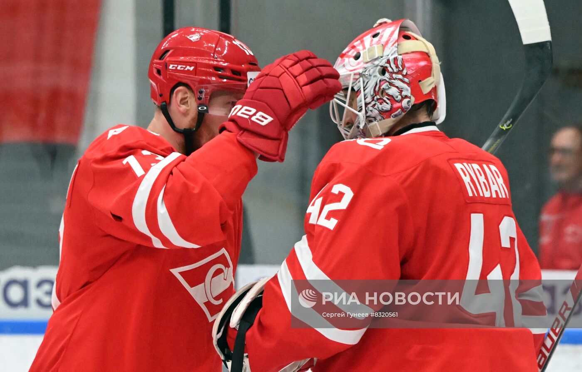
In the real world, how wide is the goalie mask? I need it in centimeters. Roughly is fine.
29
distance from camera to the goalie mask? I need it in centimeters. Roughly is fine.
220
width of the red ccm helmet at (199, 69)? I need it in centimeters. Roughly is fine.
25
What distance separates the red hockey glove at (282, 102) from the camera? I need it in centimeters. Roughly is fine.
217
